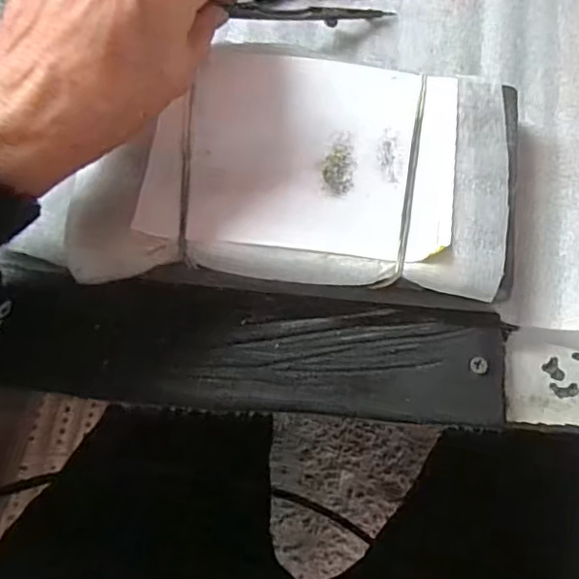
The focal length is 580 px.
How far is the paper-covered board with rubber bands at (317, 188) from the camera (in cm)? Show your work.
Opposite edges: (76, 179), (511, 202)
True size ≈ 19.9 cm
Apparent size = √((511 − 76)² + (202 − 179)²) = 436 px
Depth = focal length × true size / apparent size = 580 × 19.9 / 436 = 26.5 cm
